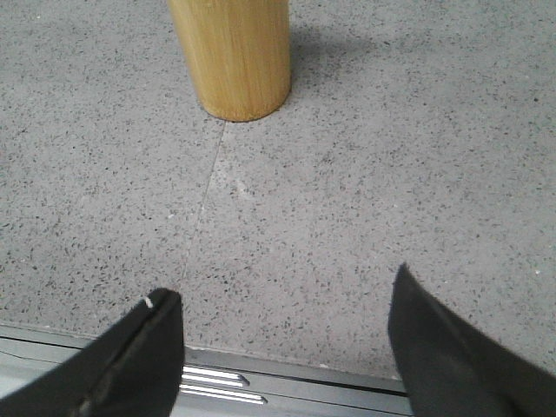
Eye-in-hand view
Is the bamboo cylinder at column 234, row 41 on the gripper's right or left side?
left
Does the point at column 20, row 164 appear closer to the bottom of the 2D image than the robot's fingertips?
no
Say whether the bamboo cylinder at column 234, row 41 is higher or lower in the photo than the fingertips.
higher
